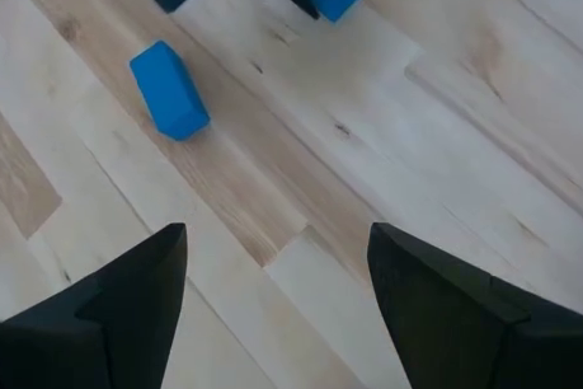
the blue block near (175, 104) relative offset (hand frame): Left by 5.5 cm, up by 0.2 cm, forward by 18.2 cm.
